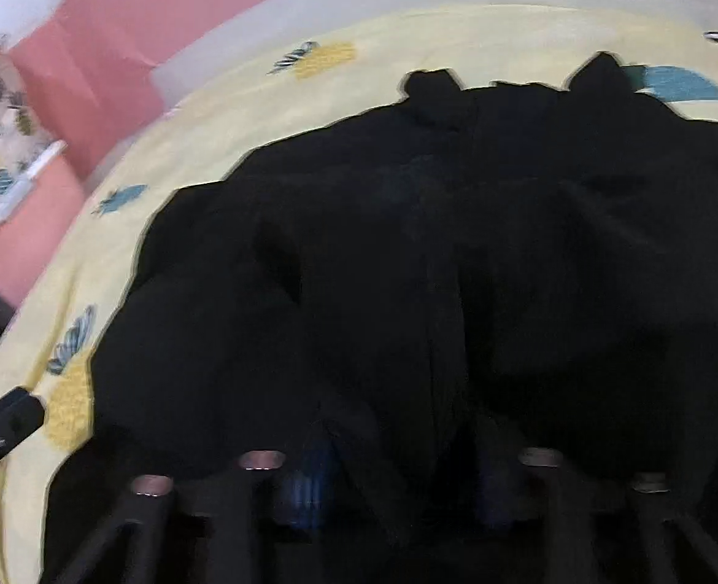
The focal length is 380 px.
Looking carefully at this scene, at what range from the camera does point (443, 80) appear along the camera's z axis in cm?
25.4

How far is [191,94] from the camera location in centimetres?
78.8

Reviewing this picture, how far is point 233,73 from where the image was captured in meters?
0.70

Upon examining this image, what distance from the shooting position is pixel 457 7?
18.78 inches

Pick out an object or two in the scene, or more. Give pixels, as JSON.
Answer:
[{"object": "garment", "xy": [523, 261]}]

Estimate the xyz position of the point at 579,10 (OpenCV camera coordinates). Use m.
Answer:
(0.318, -0.429, 0.381)

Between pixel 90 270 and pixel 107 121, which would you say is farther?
pixel 107 121

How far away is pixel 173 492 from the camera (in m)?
0.07

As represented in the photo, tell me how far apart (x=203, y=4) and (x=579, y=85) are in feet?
2.67

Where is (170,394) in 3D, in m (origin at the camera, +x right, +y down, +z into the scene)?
(-0.096, 0.051, 0.171)

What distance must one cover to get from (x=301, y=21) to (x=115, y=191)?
0.48m

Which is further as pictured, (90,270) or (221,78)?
(221,78)

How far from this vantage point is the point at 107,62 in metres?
0.80

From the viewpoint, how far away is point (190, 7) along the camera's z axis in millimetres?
617

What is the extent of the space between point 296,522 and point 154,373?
15.2 cm

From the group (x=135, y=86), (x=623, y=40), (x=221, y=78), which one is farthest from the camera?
(x=135, y=86)

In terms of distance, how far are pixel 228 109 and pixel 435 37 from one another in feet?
1.17

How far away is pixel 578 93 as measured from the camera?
195mm
